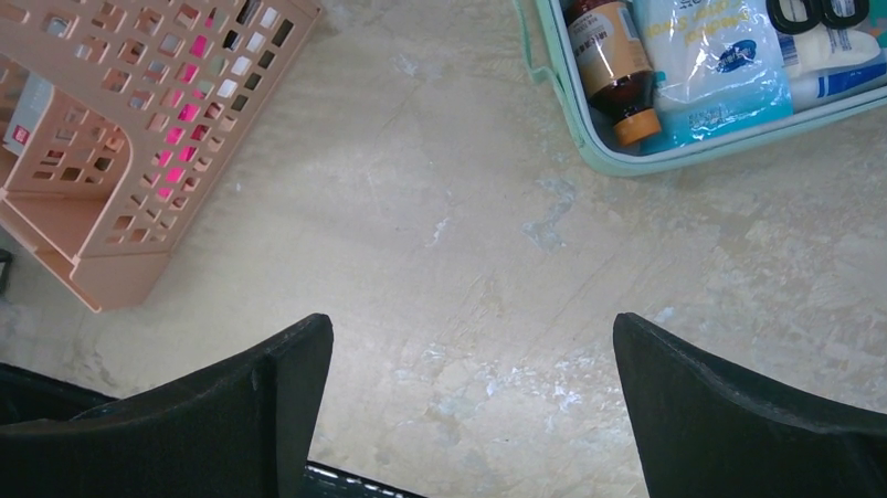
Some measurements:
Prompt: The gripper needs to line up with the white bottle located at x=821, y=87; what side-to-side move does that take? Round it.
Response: Right by 22cm

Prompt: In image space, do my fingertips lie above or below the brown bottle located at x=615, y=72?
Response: Below

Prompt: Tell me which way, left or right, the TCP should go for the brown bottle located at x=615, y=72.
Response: Right

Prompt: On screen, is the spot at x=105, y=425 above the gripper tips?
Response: No

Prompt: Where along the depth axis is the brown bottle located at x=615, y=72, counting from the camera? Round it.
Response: 31cm

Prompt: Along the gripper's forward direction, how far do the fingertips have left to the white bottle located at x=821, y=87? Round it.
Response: 19cm

